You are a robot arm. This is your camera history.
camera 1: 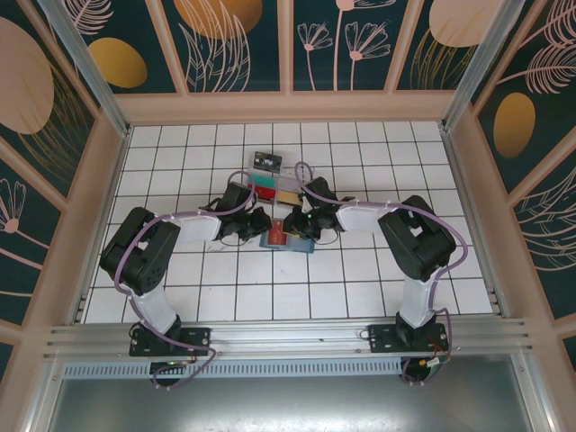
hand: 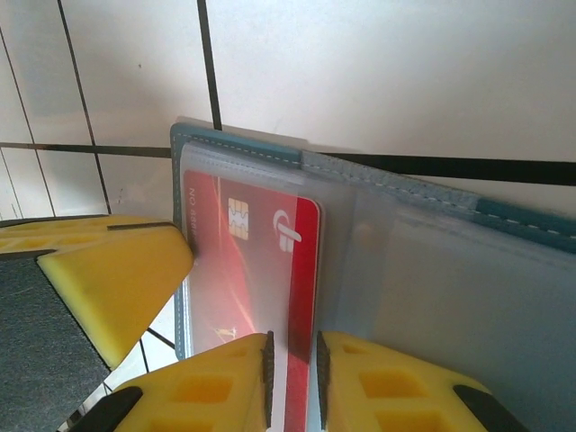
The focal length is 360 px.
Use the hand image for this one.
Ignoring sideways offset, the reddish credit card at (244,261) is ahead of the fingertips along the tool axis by two centimetres.
